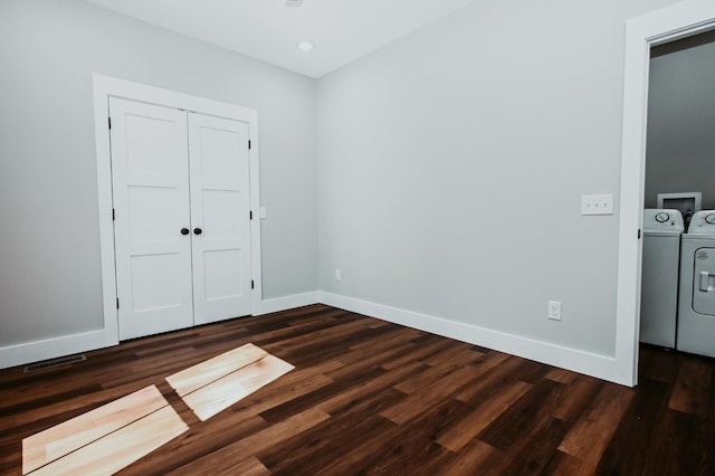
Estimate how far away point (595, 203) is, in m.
2.18
